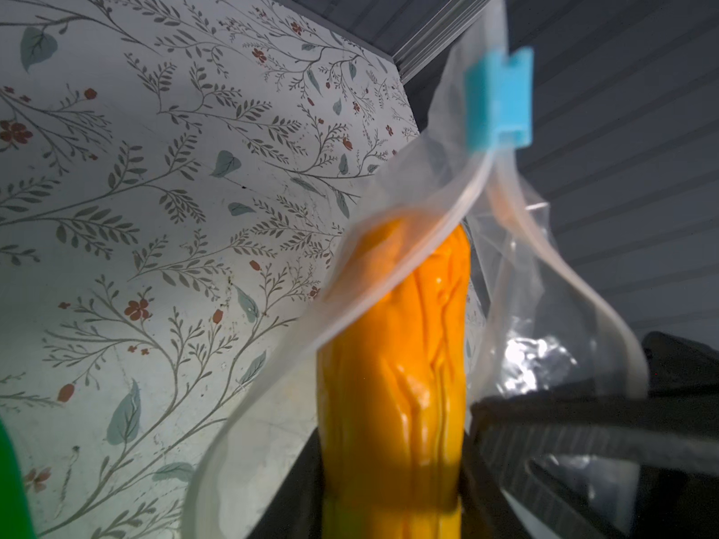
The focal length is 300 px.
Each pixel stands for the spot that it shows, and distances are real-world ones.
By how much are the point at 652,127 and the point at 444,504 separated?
0.56 metres

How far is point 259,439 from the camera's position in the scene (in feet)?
0.76

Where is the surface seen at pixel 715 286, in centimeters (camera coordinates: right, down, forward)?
(49.2, 2.2, 37.4)

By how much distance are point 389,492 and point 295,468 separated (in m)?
0.03

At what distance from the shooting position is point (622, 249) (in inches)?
17.15

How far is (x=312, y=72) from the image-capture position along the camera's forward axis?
388 millimetres

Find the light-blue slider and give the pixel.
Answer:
[500, 98]

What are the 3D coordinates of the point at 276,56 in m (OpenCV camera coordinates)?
(-0.093, -0.227, 0.354)

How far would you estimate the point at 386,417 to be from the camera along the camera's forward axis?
6.3cm

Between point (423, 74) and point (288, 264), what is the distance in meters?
0.52

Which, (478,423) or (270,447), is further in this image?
(270,447)

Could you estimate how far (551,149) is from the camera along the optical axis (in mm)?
477

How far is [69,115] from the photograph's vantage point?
0.21m

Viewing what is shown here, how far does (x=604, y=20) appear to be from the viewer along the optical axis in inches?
15.93

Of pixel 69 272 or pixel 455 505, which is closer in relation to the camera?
pixel 455 505

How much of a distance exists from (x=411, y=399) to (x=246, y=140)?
0.30 m

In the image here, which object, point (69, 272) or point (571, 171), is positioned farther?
point (571, 171)

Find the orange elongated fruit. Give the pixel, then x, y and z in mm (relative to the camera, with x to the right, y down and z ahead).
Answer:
(398,373), at (8, 20, 63)

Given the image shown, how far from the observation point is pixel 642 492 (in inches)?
3.46
